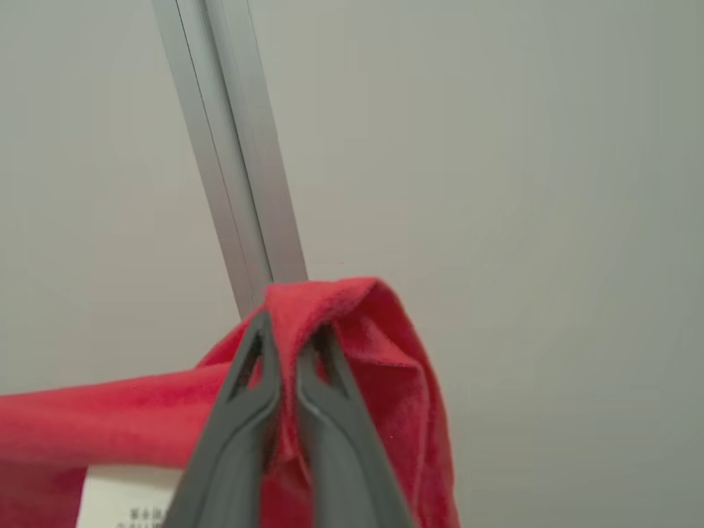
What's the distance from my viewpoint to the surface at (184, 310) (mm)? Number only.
417
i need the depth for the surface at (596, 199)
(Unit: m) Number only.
0.351
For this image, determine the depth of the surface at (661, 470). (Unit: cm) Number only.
41.7
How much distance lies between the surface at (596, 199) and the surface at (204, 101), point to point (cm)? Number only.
28.4
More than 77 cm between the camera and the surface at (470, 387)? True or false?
false
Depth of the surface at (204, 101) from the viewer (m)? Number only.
0.359
